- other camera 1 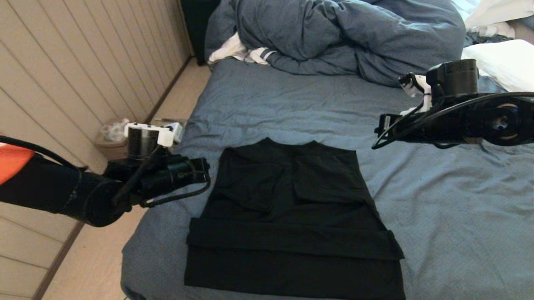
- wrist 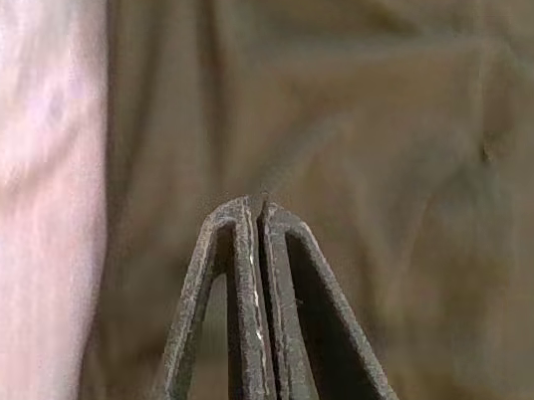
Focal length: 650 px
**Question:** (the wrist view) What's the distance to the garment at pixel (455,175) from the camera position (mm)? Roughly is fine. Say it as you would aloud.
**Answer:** three hundred four millimetres

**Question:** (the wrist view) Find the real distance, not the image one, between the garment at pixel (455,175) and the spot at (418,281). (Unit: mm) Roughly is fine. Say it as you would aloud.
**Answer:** fifty-seven millimetres

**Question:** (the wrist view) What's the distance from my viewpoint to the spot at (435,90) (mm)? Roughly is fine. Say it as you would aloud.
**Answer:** three hundred five millimetres

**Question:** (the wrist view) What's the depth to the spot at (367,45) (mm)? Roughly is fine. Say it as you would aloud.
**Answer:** two hundred ninety-three millimetres

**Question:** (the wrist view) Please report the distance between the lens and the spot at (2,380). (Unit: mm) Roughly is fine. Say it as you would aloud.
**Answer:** one hundred ninety-nine millimetres

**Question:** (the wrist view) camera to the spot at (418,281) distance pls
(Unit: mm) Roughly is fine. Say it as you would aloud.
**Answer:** two hundred seventy-six millimetres

